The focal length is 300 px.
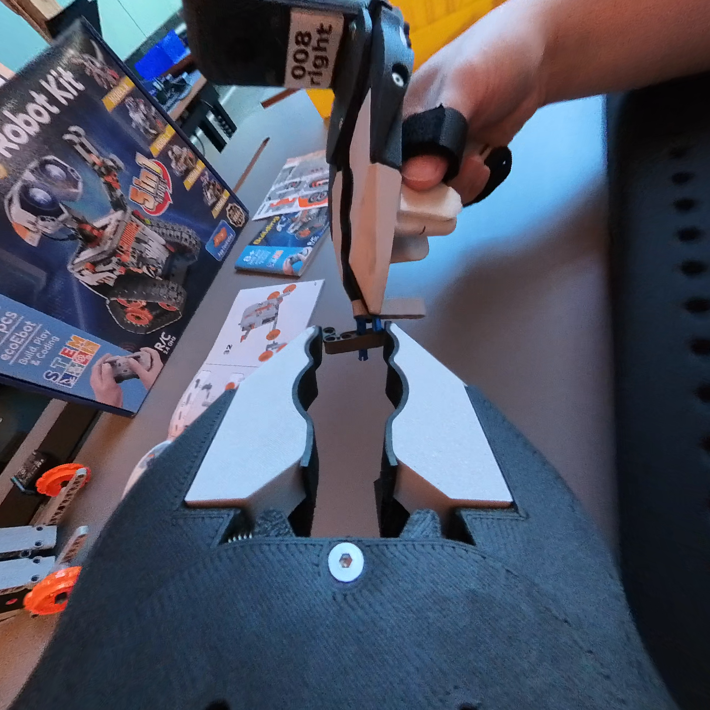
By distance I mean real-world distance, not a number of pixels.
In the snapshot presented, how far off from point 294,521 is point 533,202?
0.29 metres

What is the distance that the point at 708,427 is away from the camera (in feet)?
0.39

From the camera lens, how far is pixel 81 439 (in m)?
0.37

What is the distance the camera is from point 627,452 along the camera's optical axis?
0.431ft

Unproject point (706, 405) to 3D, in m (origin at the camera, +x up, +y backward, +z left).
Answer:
(-0.020, -0.120, -0.142)

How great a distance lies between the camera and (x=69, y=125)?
27.2 cm

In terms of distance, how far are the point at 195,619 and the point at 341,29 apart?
24.9cm

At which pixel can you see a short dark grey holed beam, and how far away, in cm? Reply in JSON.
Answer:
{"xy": [345, 340], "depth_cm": 14.7}

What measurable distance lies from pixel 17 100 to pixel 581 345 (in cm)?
46.2

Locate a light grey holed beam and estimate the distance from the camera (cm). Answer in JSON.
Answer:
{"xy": [403, 308], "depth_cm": 14.9}

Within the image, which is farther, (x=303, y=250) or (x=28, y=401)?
(x=28, y=401)

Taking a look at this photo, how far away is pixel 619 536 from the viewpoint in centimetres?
12.7

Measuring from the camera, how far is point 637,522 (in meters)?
0.12

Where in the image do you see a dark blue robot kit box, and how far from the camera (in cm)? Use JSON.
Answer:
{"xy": [96, 230], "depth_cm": 29.4}

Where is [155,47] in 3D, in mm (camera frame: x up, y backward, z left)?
(1920, -1858, 1242)

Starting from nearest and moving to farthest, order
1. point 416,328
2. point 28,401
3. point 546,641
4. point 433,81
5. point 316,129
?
1. point 546,641
2. point 433,81
3. point 416,328
4. point 316,129
5. point 28,401

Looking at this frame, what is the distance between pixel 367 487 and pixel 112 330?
1.019 ft

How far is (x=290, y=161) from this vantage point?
47.4cm

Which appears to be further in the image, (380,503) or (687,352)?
(380,503)

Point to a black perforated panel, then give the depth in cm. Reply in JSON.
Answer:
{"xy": [668, 345], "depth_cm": 13.5}

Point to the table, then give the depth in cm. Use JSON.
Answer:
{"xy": [519, 307], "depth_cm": 19.7}

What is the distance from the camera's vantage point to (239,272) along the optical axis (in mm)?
387
